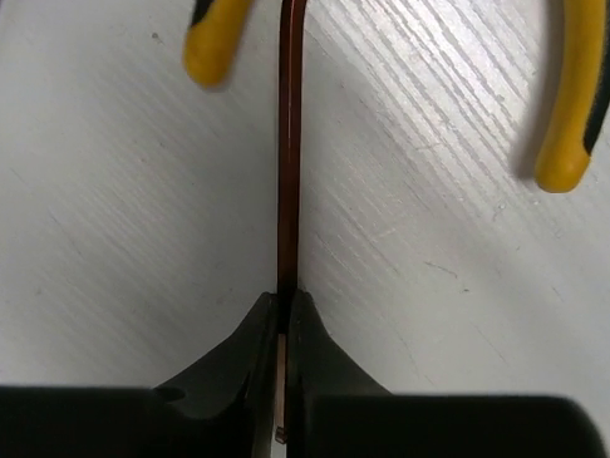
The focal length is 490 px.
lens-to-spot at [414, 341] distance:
150 millimeters.
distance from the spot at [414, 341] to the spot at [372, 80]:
78 millimeters.
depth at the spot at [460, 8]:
123 millimeters.
